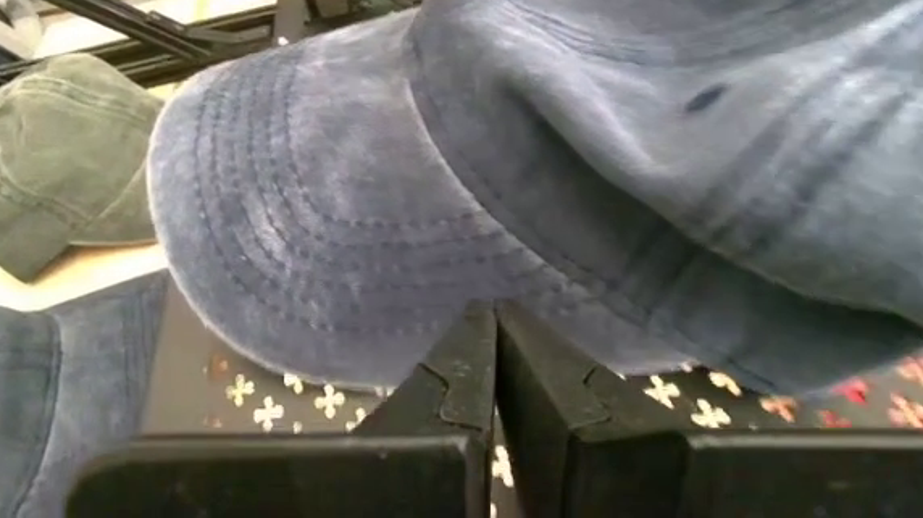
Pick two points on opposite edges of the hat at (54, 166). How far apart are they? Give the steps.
True span ~ 15.6 cm
Edges: (54, 57), (54, 257)
Apparent span = 257 - 57 = 200 px
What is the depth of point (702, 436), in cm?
3.6
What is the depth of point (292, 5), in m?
0.506
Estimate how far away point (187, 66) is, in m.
0.517
